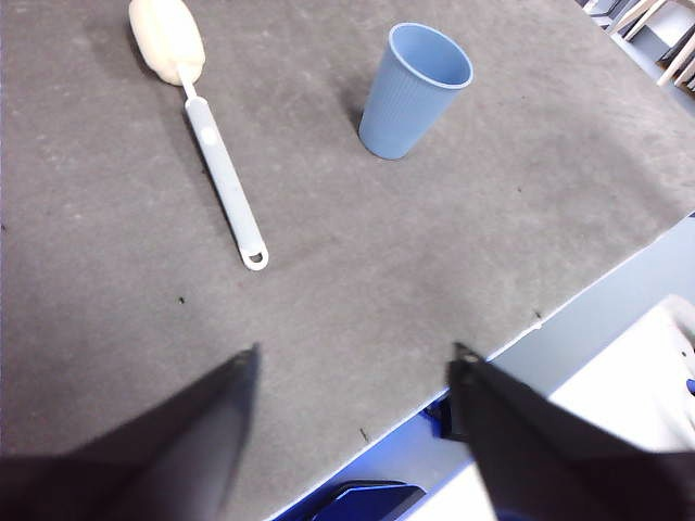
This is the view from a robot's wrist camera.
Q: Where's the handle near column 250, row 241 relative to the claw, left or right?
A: left
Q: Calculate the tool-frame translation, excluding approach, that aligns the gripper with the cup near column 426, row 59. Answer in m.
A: right: 0.069 meters, up: 0.088 meters
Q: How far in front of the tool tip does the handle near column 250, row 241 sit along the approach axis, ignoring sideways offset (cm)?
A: 24.8 centimeters
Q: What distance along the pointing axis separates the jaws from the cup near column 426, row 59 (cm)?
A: 40.6 centimeters
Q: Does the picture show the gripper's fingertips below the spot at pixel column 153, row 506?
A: no
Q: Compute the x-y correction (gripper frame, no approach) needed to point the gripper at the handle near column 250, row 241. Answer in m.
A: left: 0.082 meters, down: 0.048 meters
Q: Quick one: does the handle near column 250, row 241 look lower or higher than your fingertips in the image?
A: higher
